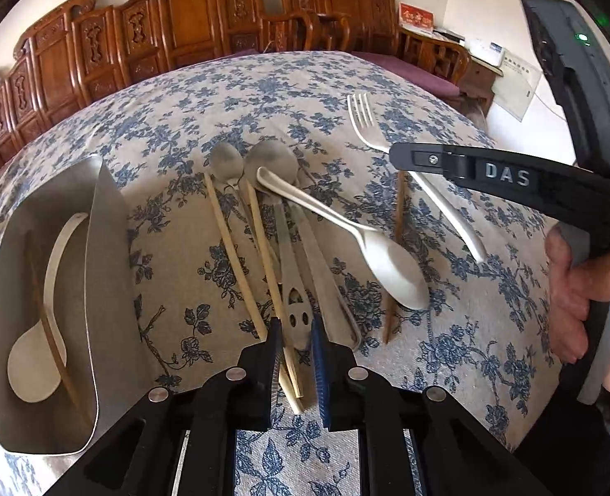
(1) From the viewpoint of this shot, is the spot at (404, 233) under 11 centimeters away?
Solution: No
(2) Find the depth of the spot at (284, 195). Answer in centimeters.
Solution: 18.4 centimeters
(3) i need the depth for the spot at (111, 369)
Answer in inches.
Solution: 2.9 inches
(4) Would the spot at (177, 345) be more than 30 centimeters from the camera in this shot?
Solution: No
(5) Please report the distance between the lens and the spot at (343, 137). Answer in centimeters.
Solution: 25.3 centimeters
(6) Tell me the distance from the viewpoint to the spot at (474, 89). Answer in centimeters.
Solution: 104.2 centimeters
